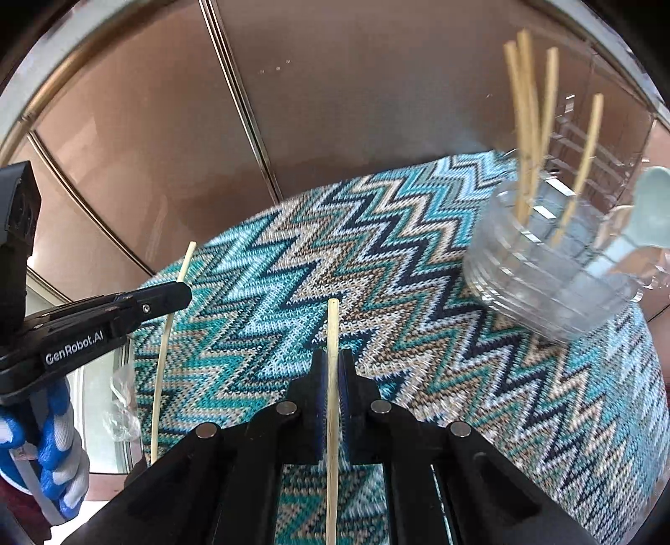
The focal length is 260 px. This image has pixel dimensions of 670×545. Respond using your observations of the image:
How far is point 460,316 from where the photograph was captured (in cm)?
18.9

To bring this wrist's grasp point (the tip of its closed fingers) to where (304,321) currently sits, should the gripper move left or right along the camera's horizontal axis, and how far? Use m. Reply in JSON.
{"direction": "left", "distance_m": 0.022}

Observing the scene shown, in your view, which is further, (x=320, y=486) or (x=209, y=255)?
(x=209, y=255)

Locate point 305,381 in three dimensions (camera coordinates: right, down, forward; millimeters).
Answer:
(-10, 35, 96)

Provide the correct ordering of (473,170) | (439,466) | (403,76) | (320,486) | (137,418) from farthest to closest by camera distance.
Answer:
(473,170)
(403,76)
(137,418)
(320,486)
(439,466)

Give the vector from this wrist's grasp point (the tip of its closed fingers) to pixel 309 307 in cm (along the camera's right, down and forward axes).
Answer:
(-1.8, -2.4, 7.9)

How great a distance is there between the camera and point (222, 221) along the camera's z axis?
316 millimetres

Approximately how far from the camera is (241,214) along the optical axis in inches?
12.41

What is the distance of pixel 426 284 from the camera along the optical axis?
20.7 cm

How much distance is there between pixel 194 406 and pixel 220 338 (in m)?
0.062

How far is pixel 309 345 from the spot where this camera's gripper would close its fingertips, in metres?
0.065

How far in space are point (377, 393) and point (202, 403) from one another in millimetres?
156

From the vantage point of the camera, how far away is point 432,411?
0.517 feet

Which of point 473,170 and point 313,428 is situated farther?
point 473,170

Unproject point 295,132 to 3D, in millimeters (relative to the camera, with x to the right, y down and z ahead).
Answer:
(-38, -170, 236)

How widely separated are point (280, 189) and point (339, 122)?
0.110 metres

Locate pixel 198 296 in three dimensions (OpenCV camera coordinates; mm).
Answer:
(-128, 4, 226)

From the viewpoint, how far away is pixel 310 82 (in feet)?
0.619

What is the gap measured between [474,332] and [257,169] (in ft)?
0.904

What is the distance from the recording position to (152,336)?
0.210 meters

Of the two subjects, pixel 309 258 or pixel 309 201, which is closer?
pixel 309 258

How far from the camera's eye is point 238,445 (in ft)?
0.214

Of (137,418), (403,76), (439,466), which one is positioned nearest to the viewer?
(439,466)

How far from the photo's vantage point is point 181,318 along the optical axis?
217 millimetres

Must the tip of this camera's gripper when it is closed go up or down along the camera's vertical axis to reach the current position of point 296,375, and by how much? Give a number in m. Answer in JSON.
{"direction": "down", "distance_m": 0.025}

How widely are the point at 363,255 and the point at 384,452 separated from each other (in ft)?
0.595

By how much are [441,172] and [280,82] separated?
0.218 m
